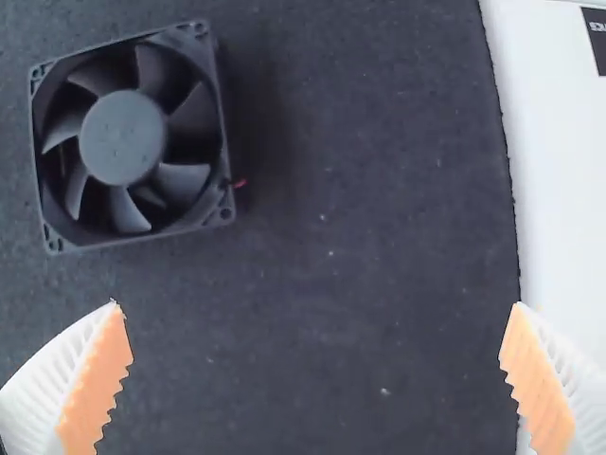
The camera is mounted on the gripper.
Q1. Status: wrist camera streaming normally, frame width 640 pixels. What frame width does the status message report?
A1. The reported frame width is 640 pixels.

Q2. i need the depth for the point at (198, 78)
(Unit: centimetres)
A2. 21.7 centimetres.

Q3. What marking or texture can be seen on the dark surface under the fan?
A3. Small pale specks

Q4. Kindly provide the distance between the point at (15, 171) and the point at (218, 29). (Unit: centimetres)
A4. 13.5 centimetres.

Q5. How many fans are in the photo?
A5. One fan

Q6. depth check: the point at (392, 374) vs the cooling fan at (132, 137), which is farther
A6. The point at (392, 374).

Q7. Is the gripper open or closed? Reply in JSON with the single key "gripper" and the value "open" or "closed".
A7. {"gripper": "open"}

